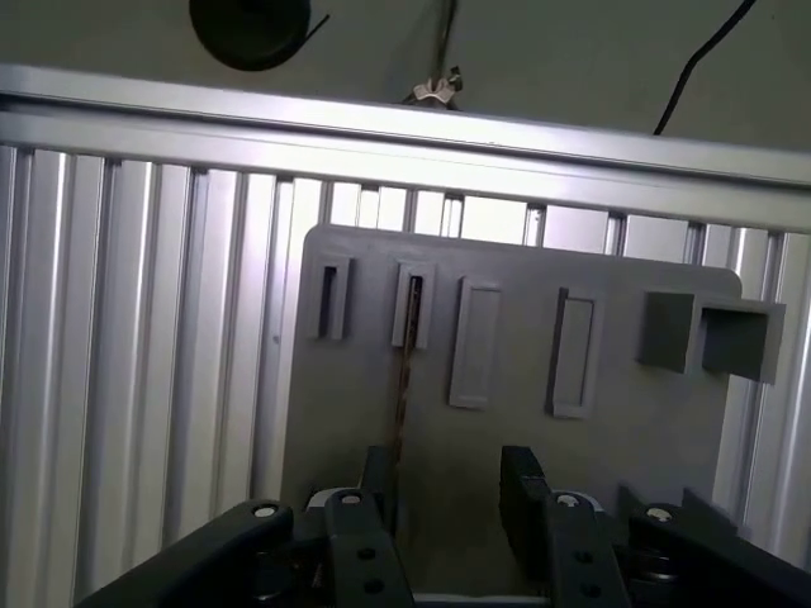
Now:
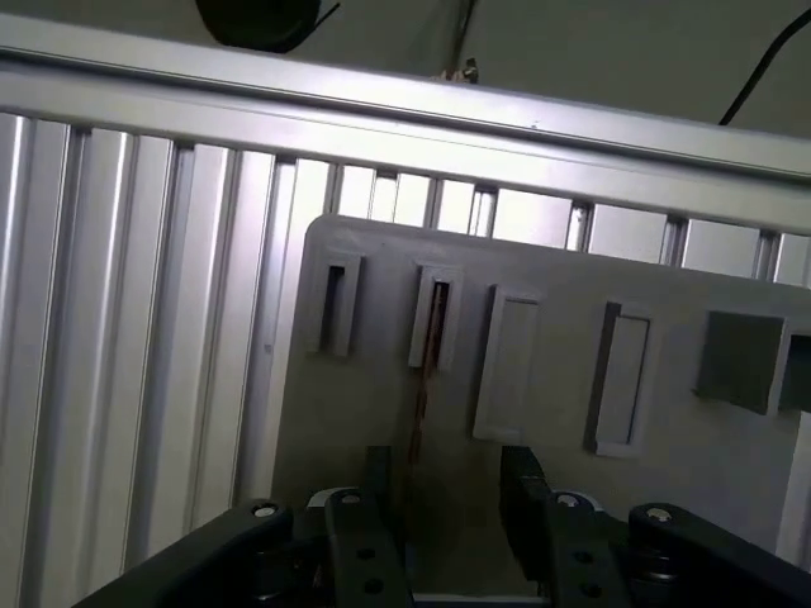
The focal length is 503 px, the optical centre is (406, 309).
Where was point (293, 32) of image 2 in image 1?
[284, 45]
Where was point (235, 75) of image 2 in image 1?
[239, 110]
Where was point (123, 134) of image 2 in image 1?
[148, 164]
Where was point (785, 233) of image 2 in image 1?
[709, 223]
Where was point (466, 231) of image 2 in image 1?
[439, 232]
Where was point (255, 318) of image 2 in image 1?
[264, 314]
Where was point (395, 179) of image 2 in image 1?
[377, 191]
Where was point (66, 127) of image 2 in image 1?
[101, 160]
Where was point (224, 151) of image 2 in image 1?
[233, 174]
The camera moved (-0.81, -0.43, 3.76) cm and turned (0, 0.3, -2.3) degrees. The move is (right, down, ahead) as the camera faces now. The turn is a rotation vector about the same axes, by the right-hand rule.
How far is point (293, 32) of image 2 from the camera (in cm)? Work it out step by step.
Match in image 1: (284, 45)
Lens distortion: small
Without the rotation = (284, 45) rotated by (0, -0.3, 2.3) degrees = (292, 40)
Disparity in y = 40 - 32 = 8 px, too small to triangulate
Depth ≈ 93.8 cm
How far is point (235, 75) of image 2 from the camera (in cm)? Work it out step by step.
Match in image 1: (239, 110)
Lens distortion: small
Without the rotation = (239, 110) rotated by (0, -0.3, 2.3) degrees = (244, 103)
Disparity in y = 103 - 75 = 28 px
Pixels from centre = 103 - 309 = -206 px
Depth = (focal length × move down - pixels from centre × move ahead) / disparity = (503 × (-0.43) - (-206) × 3.76) / 28 = (-216.29 - (-774.56)) / 28 = 558.27 / 28 = 19.9 cm
